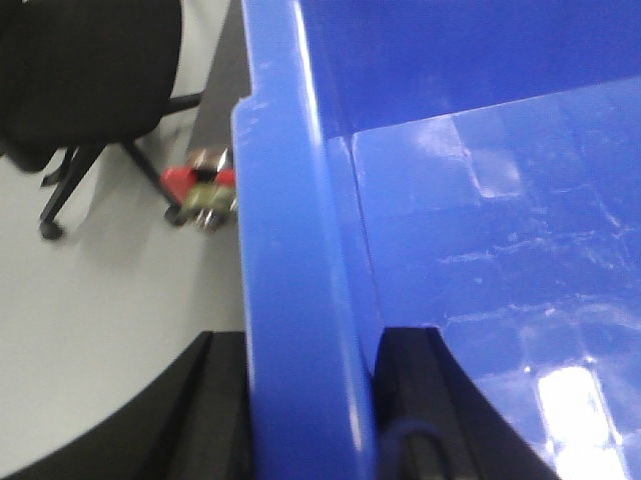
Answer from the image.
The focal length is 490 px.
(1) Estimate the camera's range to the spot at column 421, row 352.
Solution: 9.1 centimeters
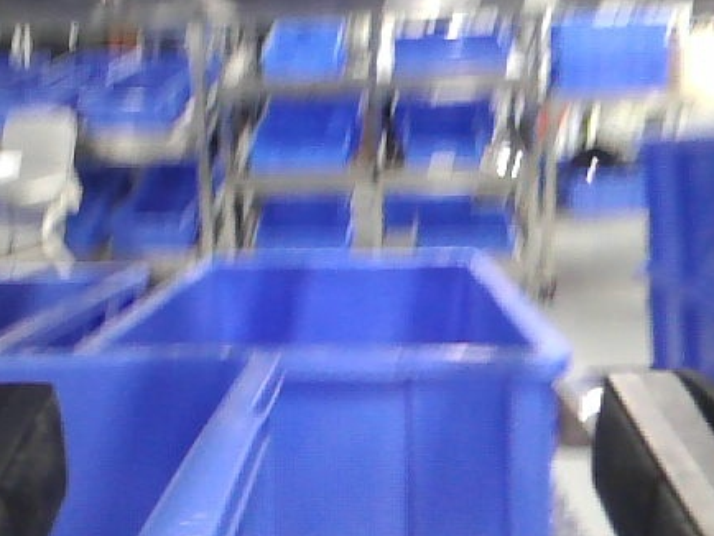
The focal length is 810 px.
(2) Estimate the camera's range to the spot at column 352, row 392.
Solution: 54.8 centimeters
